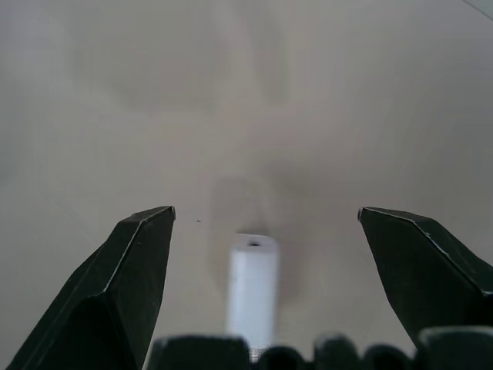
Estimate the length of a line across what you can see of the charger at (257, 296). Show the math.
True size ≈ 2.4 cm
Endpoints: (227, 294), (276, 298)
Size in the image = √((276 - 227)² + (298 - 294)²) = 49 px
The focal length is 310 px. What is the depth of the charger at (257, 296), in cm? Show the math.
Distance from the camera = focal length · true size / size in the image = 310 · 2.4 / 49 = 15.2 cm
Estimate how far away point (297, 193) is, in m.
0.18
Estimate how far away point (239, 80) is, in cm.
17.6
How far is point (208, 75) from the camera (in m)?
0.17
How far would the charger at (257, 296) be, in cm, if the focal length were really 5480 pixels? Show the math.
Distance from the camera = focal length · true size / size in the image = 5480 · 2.4 / 49 = 268.4 cm
